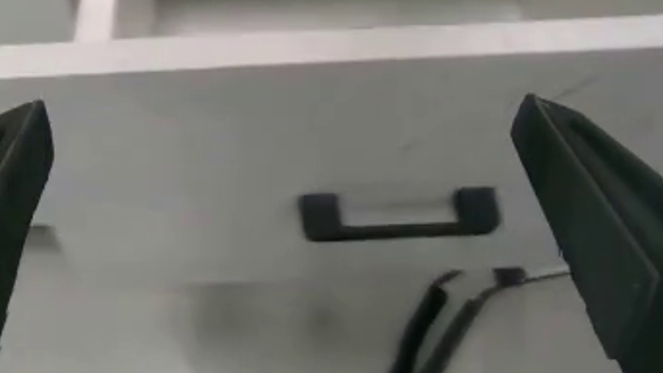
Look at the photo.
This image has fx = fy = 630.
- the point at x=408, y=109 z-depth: 0.252 meters
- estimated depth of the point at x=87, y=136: 0.239 meters
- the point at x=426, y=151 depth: 0.278 meters
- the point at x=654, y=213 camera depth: 0.102 meters
